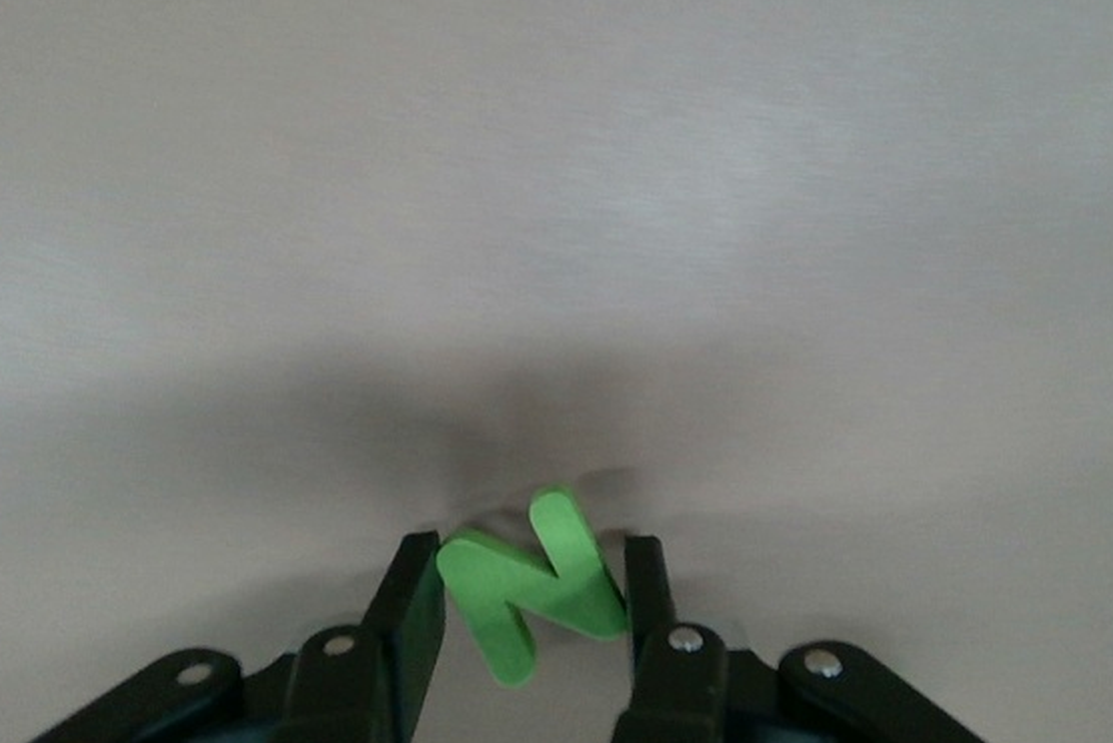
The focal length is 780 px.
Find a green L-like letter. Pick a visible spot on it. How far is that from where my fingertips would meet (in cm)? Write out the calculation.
Where the fingertips would meet: pixel (532, 573), depth ~ 16.4 cm
Green L-like letter: pixel (495, 579), depth ~ 15.2 cm
Ahead = object depth - fingertip depth = 15.2 - 16.4 = -1.2 cm
Right of the fingertips ~ -0.7 cm
Down from the fingertips ~ -0.3 cm
Total distance = sqrt(ahead**2 + right**2 + down**2) = sqrt((-1.2)**2 + (-0.7)**2 + (-0.3)**2) = 1.4 cm
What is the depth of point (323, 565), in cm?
18.1
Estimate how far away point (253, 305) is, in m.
0.174
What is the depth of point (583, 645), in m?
0.178
